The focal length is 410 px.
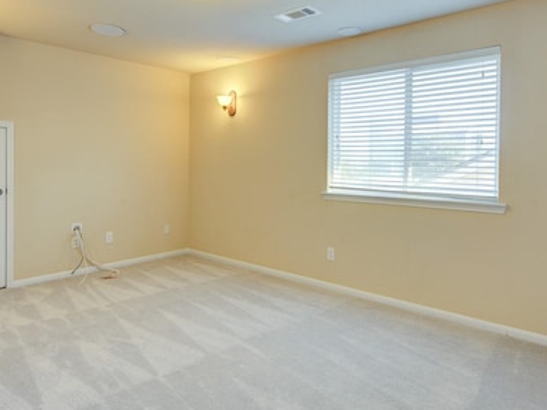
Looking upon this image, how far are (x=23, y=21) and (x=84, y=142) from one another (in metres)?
1.53

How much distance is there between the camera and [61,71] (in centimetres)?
440

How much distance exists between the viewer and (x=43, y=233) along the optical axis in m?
4.46

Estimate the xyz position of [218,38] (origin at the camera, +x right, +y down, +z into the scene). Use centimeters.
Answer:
(-57, -170, 401)

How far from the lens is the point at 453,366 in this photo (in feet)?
9.46

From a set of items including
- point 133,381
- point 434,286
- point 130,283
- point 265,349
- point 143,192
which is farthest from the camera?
point 143,192

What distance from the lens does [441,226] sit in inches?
144

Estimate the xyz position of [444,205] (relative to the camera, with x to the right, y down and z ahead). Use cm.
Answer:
(146, -1, 361)

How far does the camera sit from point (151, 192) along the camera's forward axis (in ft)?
18.0

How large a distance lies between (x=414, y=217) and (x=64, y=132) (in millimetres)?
3854

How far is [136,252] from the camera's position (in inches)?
211

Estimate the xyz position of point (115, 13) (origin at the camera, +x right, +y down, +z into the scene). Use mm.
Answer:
(-1349, -1631, 3283)

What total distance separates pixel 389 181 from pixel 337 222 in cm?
71

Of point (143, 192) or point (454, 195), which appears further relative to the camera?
point (143, 192)

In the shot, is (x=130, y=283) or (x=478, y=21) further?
(x=130, y=283)

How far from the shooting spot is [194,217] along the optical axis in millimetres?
5893

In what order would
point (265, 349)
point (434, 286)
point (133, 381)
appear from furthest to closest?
point (434, 286) → point (265, 349) → point (133, 381)

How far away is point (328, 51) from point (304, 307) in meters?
2.61

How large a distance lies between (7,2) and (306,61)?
285 centimetres

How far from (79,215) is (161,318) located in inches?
78.5

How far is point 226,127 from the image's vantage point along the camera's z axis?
530cm

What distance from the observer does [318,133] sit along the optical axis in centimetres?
443

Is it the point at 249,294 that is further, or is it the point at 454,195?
the point at 249,294
